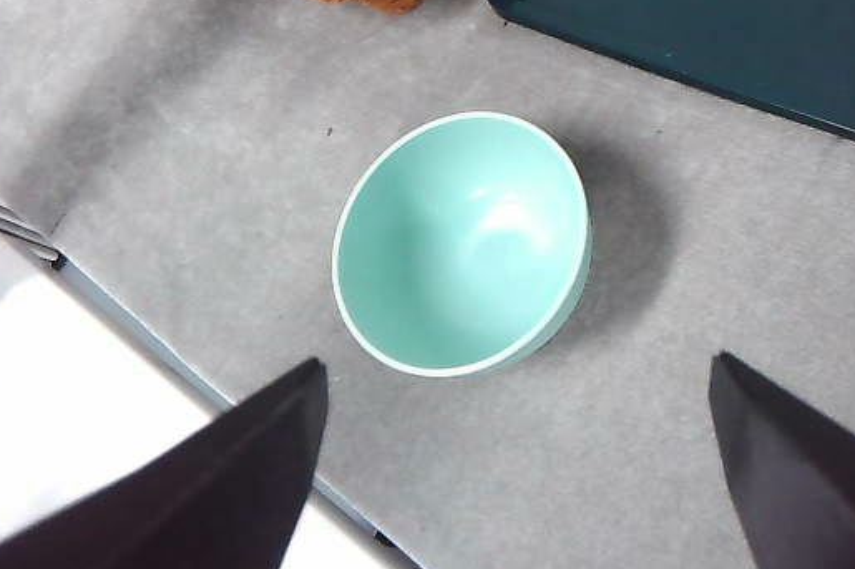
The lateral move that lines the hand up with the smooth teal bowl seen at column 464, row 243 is 2.8 cm left.
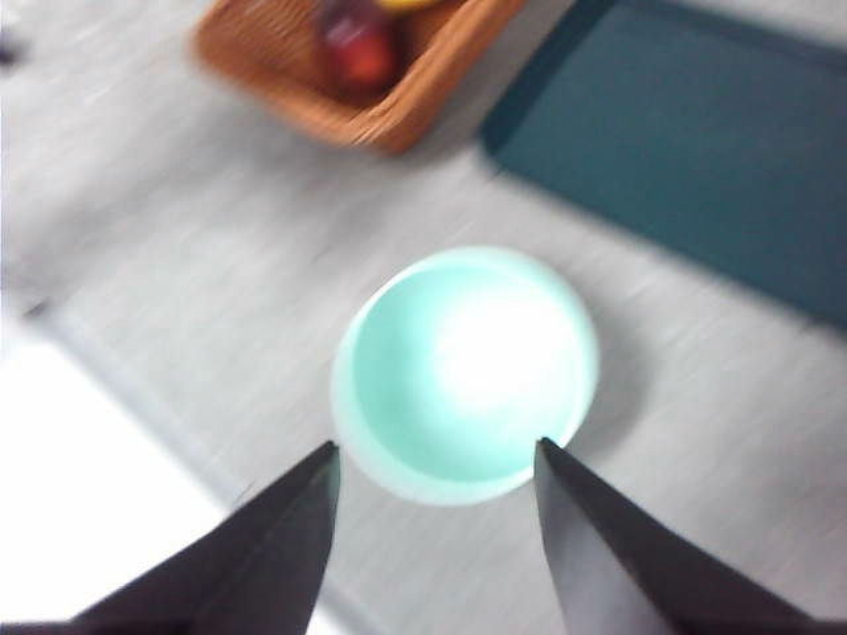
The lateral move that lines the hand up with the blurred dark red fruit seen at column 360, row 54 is 4.7 cm left.
